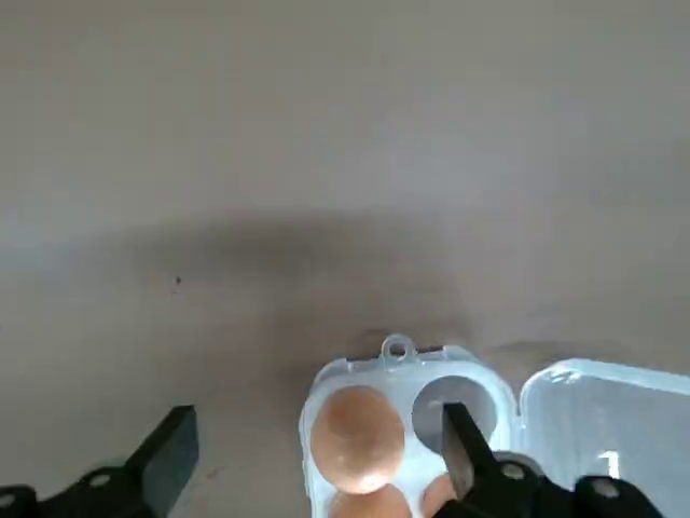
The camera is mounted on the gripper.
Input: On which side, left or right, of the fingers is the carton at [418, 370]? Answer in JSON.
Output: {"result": "right"}
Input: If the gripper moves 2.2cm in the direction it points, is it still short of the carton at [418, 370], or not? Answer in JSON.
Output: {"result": true}
